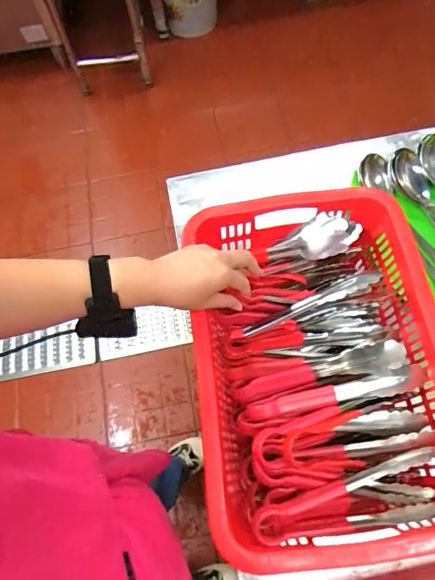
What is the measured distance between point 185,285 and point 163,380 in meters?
1.005

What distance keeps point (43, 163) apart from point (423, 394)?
1803 millimetres

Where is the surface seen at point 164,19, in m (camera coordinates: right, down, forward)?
(-0.298, -1.522, 2.364)

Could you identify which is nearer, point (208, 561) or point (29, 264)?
point (29, 264)

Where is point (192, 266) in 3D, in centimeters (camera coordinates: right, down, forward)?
(-2.9, -2.7, 48.6)

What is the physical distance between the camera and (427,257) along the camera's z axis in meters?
0.709

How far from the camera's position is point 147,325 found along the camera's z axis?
1.495 m

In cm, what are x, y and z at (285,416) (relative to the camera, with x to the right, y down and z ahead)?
(8.5, 15.7, 52.3)

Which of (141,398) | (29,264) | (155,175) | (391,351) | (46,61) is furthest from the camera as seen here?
(46,61)

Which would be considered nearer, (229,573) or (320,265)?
(320,265)

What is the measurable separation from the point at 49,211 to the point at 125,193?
0.325m

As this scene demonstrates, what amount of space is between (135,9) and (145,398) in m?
2.061

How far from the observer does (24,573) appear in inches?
9.47

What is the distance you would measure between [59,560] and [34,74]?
2267 mm

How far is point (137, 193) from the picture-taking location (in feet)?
6.096

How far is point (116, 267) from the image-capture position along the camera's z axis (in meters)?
0.472

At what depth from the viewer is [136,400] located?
1415 mm

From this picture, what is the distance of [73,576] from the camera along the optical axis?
27.1 cm

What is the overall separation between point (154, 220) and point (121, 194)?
0.189m

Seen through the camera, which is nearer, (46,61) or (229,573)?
(229,573)

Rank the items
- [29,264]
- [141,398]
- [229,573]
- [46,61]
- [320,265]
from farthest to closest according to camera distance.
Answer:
[46,61]
[141,398]
[229,573]
[320,265]
[29,264]

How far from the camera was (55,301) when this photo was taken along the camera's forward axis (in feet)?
1.464

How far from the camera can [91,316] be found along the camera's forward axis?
488 mm
